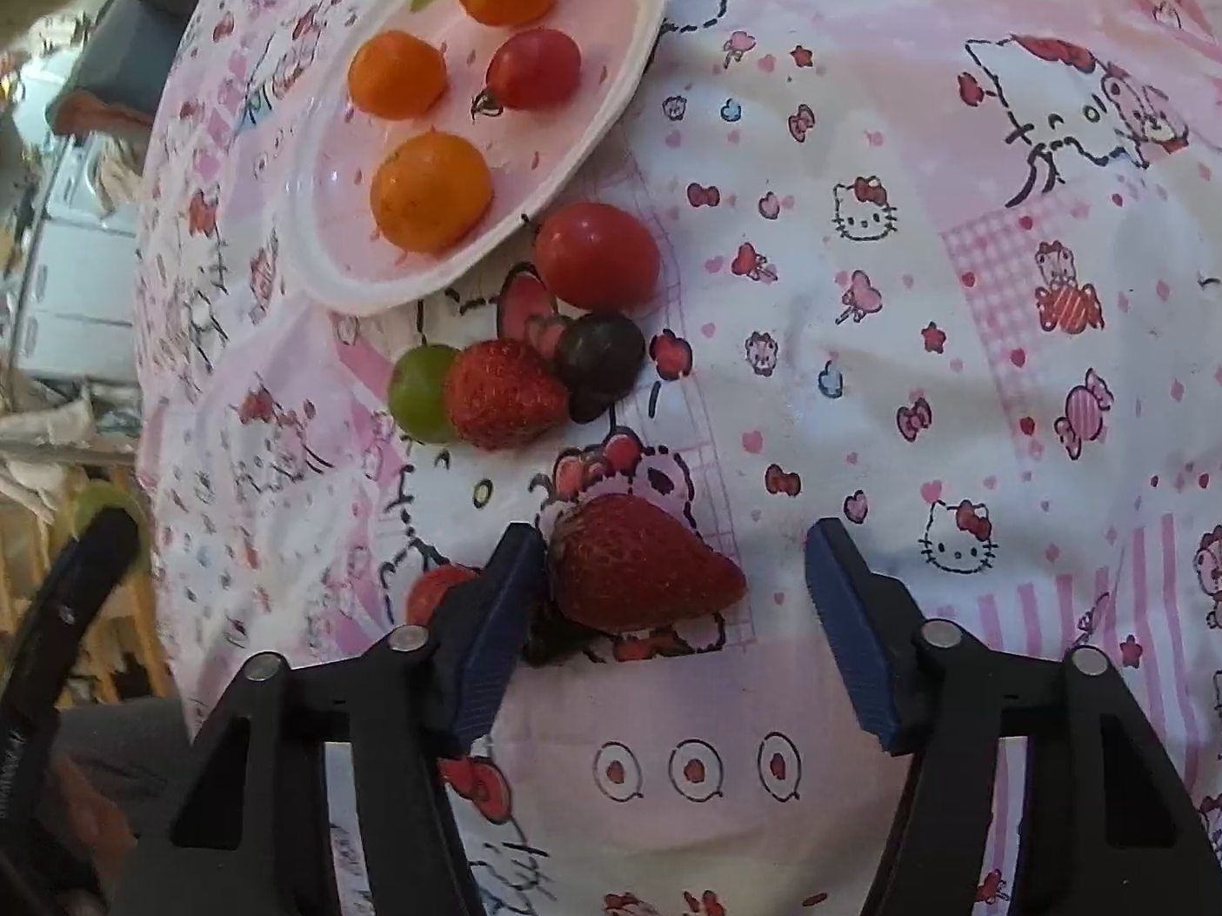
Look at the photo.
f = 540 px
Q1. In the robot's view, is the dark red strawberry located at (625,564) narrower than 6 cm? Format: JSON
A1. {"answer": true}

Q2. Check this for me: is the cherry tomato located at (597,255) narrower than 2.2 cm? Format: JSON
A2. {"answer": false}

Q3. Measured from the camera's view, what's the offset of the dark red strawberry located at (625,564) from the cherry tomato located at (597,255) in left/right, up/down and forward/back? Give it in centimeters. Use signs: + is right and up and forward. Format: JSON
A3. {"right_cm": 0.9, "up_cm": -7.1, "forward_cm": -2.2}

